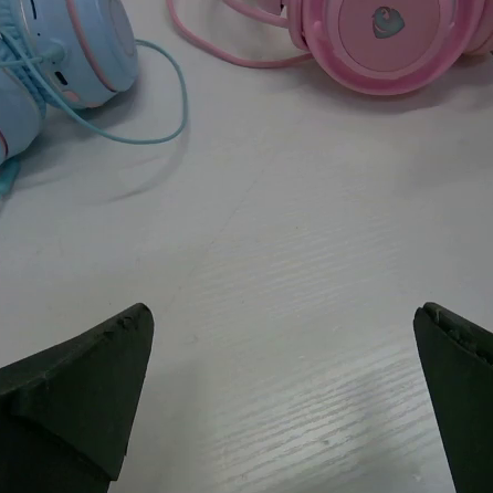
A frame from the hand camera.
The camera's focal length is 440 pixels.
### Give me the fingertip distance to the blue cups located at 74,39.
184 millimeters

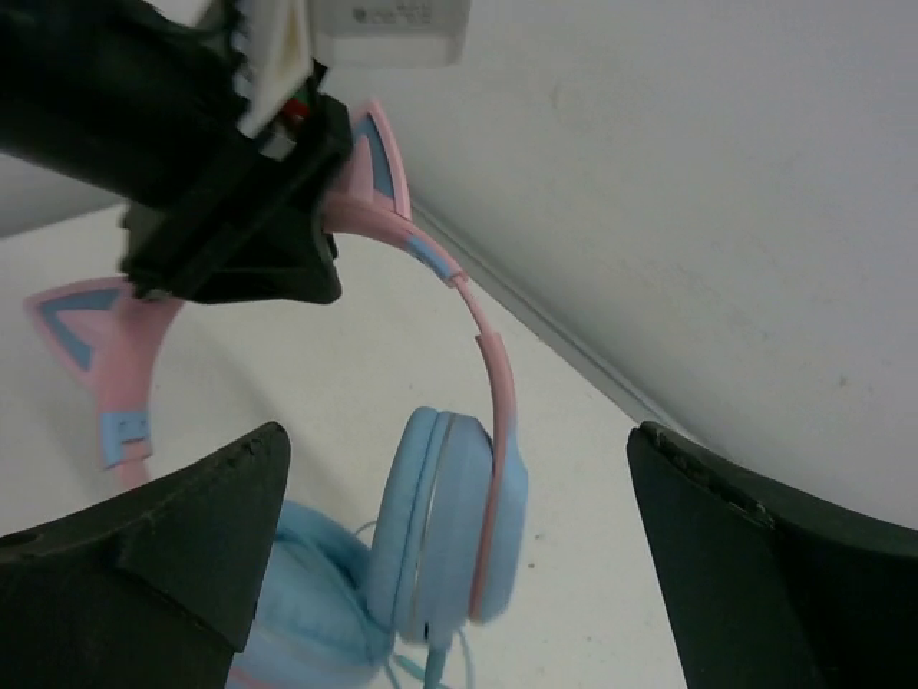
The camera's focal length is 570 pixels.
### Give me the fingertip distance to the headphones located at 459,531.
68 millimeters

